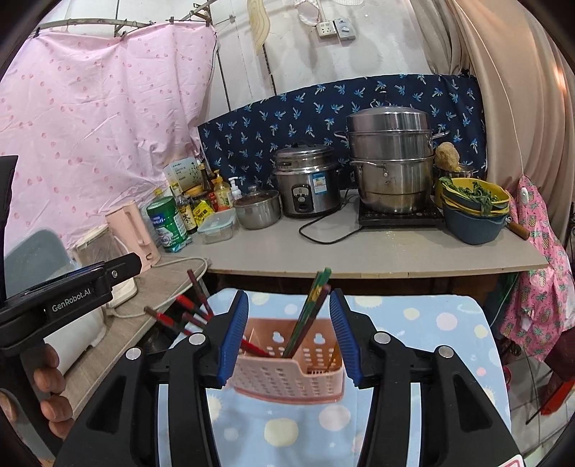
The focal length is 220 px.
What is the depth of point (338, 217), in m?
0.805
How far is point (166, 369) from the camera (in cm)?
6.3
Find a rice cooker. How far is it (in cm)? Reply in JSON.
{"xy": [306, 180], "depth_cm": 75.6}
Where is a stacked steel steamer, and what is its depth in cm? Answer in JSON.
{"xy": [392, 158], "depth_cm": 53.9}
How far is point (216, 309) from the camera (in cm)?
51.6
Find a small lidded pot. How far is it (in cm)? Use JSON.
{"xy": [257, 208], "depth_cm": 81.1}
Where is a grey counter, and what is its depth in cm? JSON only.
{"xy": [395, 252], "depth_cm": 54.1}
